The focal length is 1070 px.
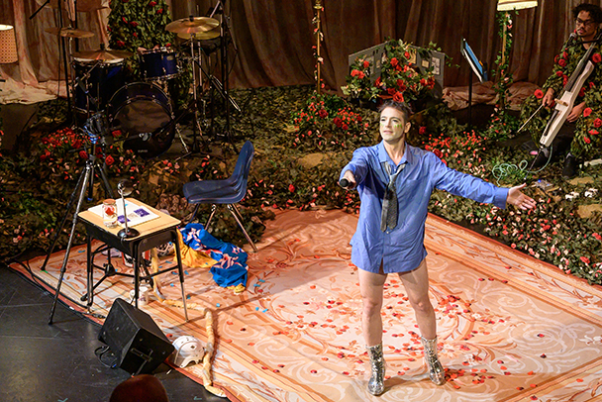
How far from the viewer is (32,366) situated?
5806mm

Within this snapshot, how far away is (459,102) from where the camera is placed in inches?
411

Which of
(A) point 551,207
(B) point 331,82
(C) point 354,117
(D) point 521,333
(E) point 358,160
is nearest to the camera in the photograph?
(E) point 358,160

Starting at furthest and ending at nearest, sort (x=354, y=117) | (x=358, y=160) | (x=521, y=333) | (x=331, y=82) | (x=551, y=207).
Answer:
(x=331, y=82), (x=354, y=117), (x=551, y=207), (x=521, y=333), (x=358, y=160)

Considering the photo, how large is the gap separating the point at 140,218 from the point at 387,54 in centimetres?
341

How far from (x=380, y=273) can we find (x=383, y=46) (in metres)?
4.12

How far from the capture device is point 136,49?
28.7ft

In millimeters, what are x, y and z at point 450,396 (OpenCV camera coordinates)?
(769, 1009, 5501)

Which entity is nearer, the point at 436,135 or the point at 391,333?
the point at 391,333

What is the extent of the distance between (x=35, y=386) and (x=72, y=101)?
11.6 feet

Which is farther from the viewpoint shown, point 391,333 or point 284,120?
point 284,120

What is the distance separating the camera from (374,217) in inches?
207

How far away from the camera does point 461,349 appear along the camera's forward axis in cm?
598

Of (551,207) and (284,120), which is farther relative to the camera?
(284,120)

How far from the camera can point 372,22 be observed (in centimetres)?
1134

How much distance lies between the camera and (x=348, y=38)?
37.3 ft

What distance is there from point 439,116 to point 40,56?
4389mm

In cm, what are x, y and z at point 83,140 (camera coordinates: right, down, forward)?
(-161, -45, 804)

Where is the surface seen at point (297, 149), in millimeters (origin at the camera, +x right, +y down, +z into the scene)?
(-27, -416, 8646)

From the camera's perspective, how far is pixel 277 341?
6118 mm

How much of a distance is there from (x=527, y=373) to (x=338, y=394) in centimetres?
103

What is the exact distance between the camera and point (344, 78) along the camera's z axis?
11229 millimetres

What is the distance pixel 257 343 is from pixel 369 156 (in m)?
1.47
